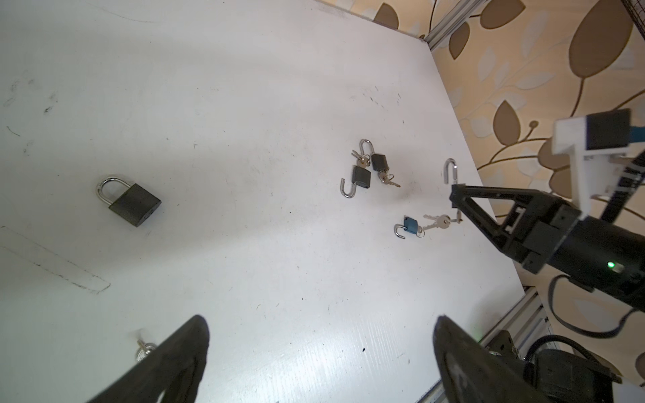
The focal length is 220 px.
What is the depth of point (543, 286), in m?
0.575
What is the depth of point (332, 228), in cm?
33.9
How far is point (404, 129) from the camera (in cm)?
49.9
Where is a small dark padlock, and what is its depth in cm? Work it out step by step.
Pixel: (135, 205)
Endpoints: (101, 181), (150, 214)
Size in the image = √((150 - 101)² + (214 - 181)²) = 59 px
True size ≈ 5.9 cm
Depth = focal length · true size / size in the image = 220 · 5.9 / 59 = 22.0 cm
